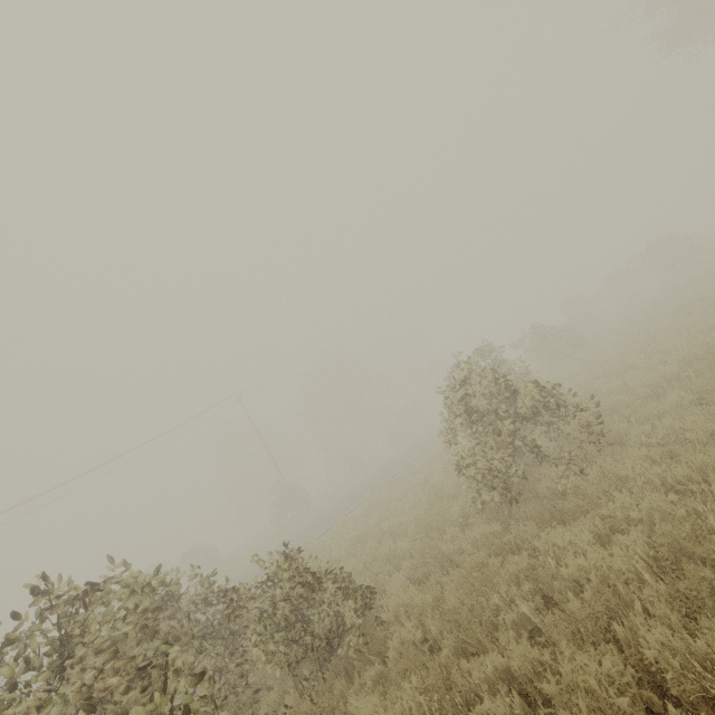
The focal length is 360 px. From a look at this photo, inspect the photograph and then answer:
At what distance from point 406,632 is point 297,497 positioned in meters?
25.8

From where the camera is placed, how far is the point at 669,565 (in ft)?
12.5

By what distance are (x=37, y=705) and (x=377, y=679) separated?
3932 mm

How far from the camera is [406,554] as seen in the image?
8281 millimetres

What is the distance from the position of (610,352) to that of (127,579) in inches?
671

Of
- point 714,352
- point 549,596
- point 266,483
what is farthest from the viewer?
point 266,483

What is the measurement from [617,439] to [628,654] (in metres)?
5.17

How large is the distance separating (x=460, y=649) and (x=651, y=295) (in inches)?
1108

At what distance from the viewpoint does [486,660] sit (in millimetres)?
3783

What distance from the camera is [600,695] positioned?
2.78 meters

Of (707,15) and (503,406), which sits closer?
(503,406)

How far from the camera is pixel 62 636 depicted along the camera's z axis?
14.5 ft

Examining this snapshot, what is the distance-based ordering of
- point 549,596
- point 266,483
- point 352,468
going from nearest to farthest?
1. point 549,596
2. point 352,468
3. point 266,483

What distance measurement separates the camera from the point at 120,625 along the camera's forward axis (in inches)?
166

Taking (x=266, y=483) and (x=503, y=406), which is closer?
(x=503, y=406)

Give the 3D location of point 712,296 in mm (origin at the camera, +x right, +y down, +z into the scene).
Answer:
(13836, -2375, 13945)

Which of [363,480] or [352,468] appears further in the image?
[352,468]

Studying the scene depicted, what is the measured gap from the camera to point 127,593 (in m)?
4.96

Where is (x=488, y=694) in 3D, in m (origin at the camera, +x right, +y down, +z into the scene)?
(1.33, 3.41, 3.62)
